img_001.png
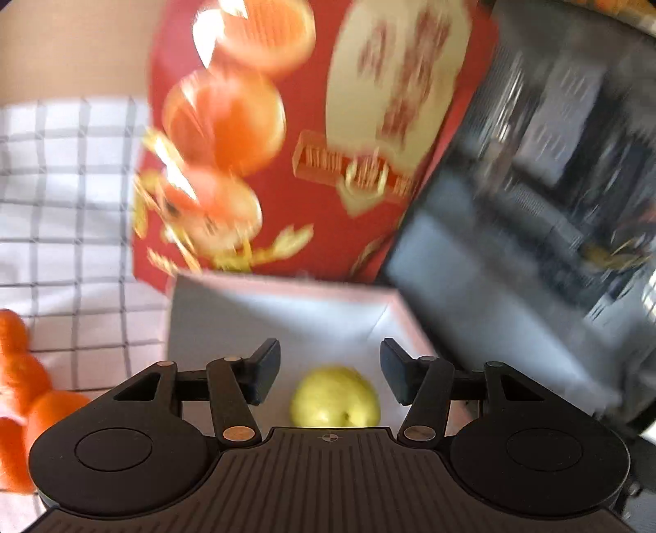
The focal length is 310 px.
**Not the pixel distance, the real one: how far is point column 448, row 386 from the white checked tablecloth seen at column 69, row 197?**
The Euclidean distance from point column 448, row 386 to the white checked tablecloth seen at column 69, row 197 measures 32.8 centimeters.

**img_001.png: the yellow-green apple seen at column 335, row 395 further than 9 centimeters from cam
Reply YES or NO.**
YES

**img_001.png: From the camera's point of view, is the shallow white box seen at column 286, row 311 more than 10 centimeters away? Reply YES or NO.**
YES

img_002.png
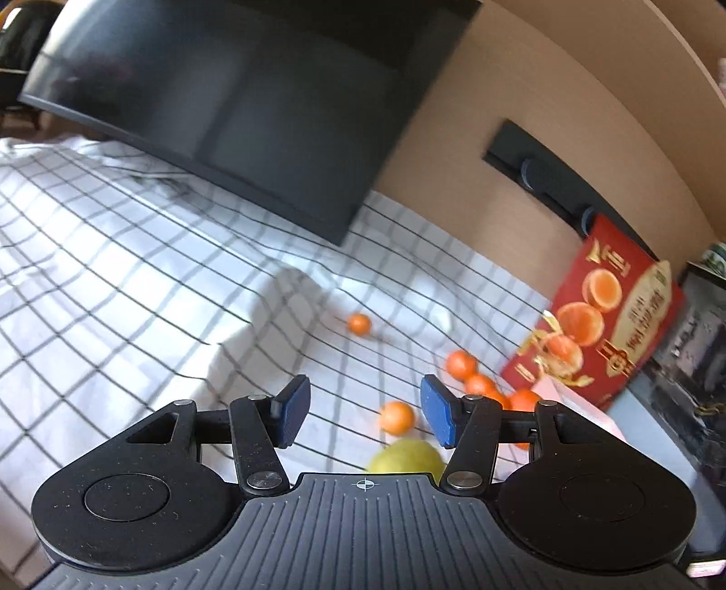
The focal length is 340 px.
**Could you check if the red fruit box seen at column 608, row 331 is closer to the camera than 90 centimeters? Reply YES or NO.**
YES

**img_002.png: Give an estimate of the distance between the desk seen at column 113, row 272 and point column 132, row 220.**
distance from the desk seen at column 113, row 272 to point column 132, row 220 is roughly 8.2 centimeters

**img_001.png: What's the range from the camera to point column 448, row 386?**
Point column 448, row 386 sits 8.1 centimeters from the camera.

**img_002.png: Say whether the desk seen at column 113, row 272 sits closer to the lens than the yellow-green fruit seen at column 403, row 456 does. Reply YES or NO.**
NO

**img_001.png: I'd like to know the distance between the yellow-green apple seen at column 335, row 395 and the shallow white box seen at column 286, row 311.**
As the crow flies, the yellow-green apple seen at column 335, row 395 to the shallow white box seen at column 286, row 311 is 11.3 centimeters.

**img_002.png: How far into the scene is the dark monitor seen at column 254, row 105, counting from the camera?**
The camera is separated from the dark monitor seen at column 254, row 105 by 36.3 centimeters.

